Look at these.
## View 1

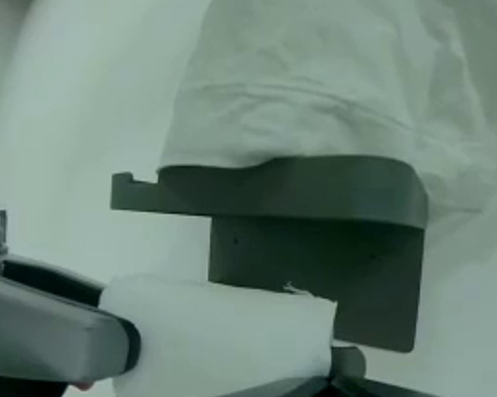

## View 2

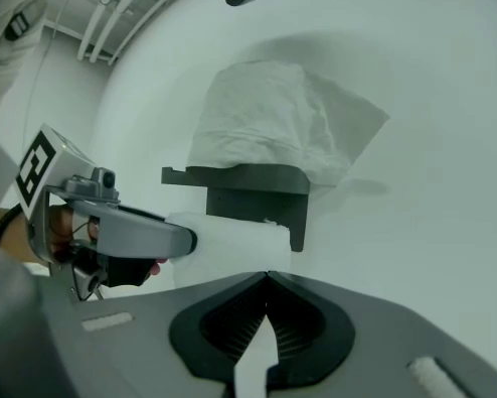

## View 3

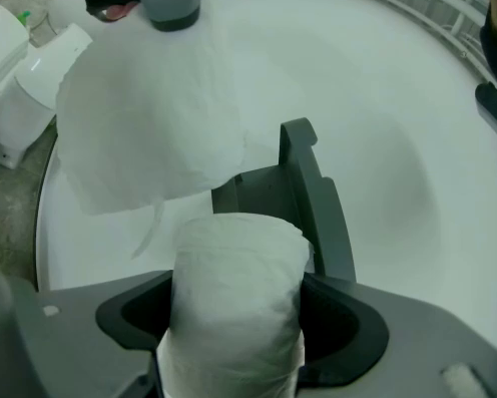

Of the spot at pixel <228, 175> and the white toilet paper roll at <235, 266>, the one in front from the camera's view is the white toilet paper roll at <235, 266>.
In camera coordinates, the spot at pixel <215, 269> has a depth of 5.8 centimeters.
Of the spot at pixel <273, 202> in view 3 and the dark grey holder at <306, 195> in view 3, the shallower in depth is the dark grey holder at <306, 195> in view 3.
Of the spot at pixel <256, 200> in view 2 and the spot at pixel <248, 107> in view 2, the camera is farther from the spot at pixel <256, 200> in view 2.
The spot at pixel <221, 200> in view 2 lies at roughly 24.7 centimeters from the camera.
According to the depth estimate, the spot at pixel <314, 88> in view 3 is 22.6 centimeters from the camera.
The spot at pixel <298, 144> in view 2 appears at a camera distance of 12.7 centimeters.
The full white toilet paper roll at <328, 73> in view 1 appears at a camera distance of 9.5 centimeters.
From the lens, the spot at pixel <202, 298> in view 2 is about 6.8 centimeters away.
